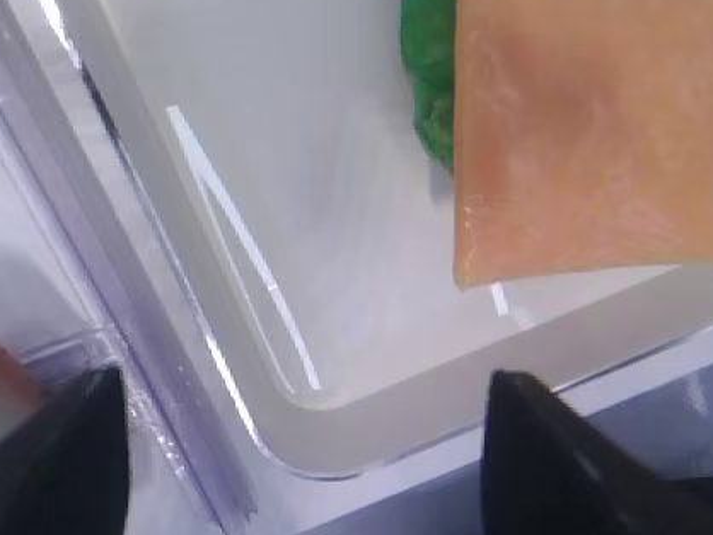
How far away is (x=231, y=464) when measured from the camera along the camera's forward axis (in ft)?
0.934

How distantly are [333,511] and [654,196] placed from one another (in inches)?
6.34

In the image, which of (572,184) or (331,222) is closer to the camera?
(572,184)

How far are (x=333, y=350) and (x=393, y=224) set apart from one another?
47 millimetres

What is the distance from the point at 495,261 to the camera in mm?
217

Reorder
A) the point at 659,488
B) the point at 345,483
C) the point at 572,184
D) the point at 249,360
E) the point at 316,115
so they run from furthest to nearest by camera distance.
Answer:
the point at 345,483, the point at 249,360, the point at 316,115, the point at 572,184, the point at 659,488

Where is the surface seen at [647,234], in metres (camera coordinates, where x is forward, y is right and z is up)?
(0.218, 0.073, 0.009)

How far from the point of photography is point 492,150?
20.6cm

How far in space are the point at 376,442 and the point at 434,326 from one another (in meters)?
0.042

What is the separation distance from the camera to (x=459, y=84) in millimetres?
202

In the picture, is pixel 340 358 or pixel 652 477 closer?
pixel 652 477

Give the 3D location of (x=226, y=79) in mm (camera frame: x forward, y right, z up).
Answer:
(232, -37, 53)

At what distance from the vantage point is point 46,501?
8.7 cm

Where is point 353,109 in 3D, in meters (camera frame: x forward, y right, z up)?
(0.245, -0.001, 0.047)

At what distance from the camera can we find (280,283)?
26.4 cm

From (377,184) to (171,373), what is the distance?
8.8 cm

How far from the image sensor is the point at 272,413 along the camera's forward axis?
279 millimetres

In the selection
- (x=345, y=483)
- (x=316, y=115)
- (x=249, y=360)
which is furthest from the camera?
(x=345, y=483)

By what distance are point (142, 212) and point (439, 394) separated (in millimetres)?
115

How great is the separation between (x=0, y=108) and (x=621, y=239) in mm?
168

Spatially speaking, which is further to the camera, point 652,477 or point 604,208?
point 604,208

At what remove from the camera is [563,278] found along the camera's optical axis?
11.30 inches

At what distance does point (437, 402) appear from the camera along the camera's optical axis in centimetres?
28.2
